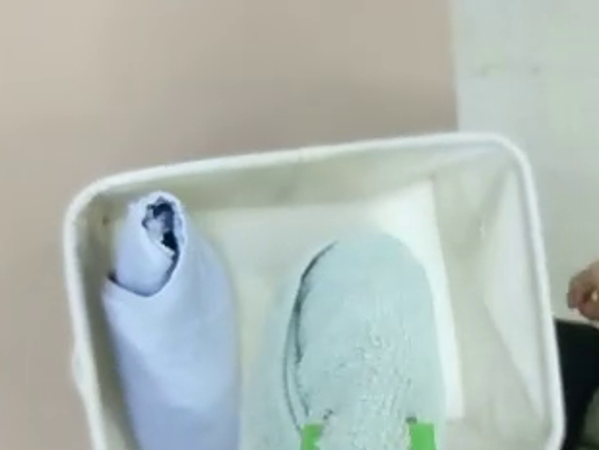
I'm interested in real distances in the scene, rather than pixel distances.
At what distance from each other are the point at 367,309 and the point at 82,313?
0.24 meters

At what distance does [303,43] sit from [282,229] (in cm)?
15.2

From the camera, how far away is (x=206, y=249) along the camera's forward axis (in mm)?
386

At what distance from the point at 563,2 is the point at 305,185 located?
1401 millimetres

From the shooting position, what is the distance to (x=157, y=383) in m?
0.41

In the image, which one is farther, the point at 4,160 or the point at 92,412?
the point at 4,160

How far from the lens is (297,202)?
521mm

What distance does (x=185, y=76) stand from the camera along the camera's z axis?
53.7 centimetres

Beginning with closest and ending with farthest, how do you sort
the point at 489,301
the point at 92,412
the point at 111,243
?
the point at 92,412 → the point at 111,243 → the point at 489,301

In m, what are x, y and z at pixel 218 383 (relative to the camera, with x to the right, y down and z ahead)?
(-0.051, 0.097, 0.426)

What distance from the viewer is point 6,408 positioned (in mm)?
493

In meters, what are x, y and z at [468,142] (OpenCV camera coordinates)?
(0.102, -0.051, 0.419)

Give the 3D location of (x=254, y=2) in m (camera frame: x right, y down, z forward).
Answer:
(-0.038, -0.180, 0.551)

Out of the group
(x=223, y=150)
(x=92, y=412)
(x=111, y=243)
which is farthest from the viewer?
(x=223, y=150)

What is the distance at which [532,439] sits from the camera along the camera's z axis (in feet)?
1.45

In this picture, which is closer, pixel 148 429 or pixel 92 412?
pixel 92 412

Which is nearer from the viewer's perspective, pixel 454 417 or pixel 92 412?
pixel 92 412

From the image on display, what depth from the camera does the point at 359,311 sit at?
17.8 centimetres

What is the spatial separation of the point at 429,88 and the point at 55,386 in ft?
1.25

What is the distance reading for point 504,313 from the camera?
18.57 inches

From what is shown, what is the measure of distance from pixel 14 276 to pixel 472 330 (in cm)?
35.1

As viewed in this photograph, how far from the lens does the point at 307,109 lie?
1.806 feet

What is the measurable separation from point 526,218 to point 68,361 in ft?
1.13
